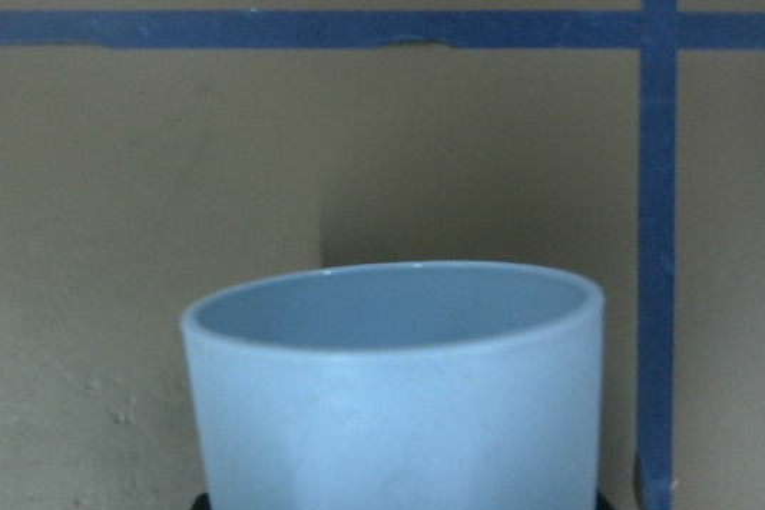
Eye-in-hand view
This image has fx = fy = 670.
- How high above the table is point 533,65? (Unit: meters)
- 0.000 meters
